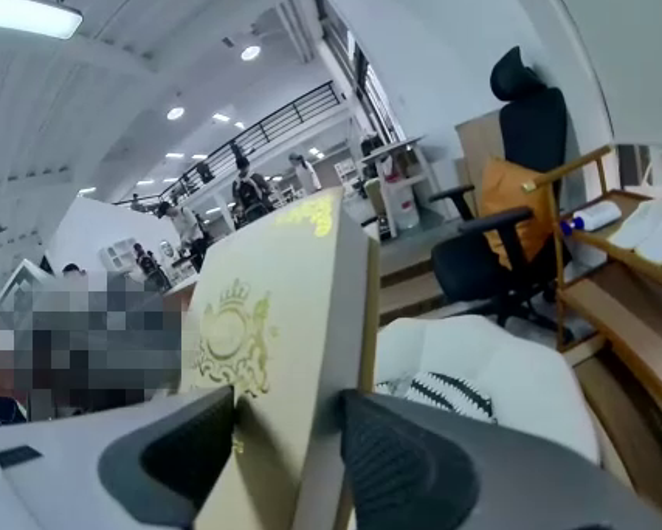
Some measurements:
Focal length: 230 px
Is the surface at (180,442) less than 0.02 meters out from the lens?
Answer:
no
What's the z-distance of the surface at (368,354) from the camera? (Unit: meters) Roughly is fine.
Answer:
about 0.11 meters
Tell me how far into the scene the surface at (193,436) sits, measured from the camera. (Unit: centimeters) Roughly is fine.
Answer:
about 6 centimeters
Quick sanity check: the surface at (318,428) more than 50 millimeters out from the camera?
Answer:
yes
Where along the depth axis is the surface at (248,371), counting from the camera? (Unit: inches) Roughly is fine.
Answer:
about 4 inches
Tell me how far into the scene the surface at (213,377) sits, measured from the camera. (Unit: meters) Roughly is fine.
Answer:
about 0.10 meters
